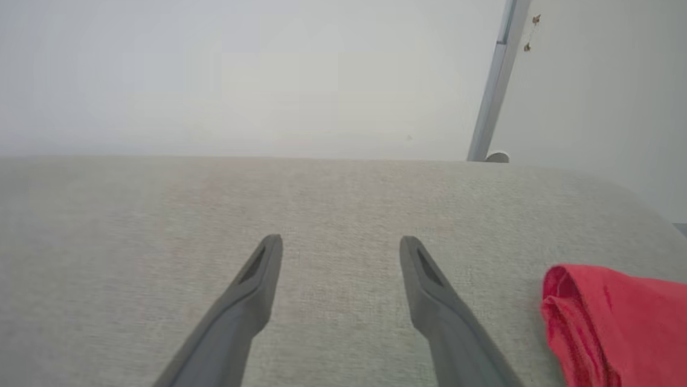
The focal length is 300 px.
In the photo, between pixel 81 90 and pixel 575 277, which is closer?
pixel 575 277

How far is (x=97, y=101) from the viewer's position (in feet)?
1.602

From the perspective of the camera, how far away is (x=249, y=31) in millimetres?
418

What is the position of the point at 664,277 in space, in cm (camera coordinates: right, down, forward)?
(23.0, 6.0, 20.7)

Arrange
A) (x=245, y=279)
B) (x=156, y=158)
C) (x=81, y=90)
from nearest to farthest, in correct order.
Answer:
1. (x=245, y=279)
2. (x=156, y=158)
3. (x=81, y=90)

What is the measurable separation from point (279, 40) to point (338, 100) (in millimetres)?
120

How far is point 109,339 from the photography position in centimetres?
17.1

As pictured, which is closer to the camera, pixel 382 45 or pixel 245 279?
pixel 245 279

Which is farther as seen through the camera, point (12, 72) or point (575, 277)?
point (12, 72)

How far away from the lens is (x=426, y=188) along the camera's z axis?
11.58 inches

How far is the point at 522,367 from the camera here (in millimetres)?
159

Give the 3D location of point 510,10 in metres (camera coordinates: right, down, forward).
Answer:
(0.233, -0.255, 0.411)

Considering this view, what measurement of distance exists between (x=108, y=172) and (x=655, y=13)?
2.537ft

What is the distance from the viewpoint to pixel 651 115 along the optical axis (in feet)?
1.649

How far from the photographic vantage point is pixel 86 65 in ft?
1.488

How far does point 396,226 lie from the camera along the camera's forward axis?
0.246m

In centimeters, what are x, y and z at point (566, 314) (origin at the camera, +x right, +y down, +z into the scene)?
(11.7, 6.3, 15.5)

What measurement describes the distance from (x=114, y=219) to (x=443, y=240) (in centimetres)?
28.2

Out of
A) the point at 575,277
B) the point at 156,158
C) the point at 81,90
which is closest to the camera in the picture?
the point at 575,277

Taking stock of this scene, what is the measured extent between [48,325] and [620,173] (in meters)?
0.836

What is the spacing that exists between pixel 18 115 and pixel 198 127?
34.5cm

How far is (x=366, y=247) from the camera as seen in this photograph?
22.6cm

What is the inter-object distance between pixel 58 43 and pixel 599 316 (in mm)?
703
